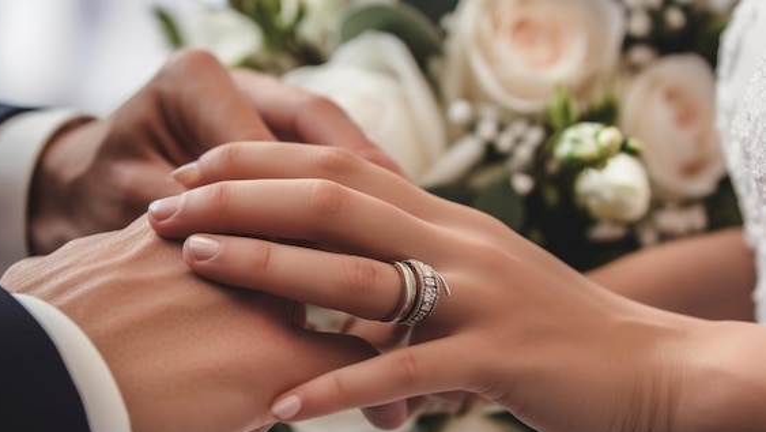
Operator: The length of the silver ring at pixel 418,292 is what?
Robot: 2.0 centimetres
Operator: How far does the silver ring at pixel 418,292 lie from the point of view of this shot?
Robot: 46.1 centimetres
